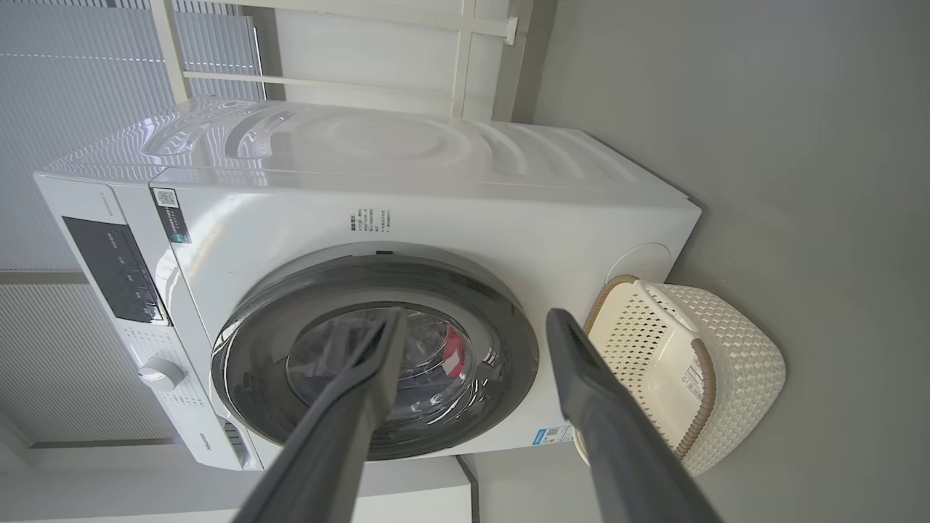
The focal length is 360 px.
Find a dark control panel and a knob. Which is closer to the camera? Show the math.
Dark control panel: pixel (115, 269), depth ≈ 43.1 cm
Knob: pixel (161, 374), depth ≈ 51.3 cm
Comparison: 43.1 < 51.3
Closer to the camera: dark control panel
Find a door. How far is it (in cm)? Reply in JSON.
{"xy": [509, 348], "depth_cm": 55.6}
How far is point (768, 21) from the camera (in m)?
0.43
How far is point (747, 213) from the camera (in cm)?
47.6
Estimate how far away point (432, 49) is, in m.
1.21
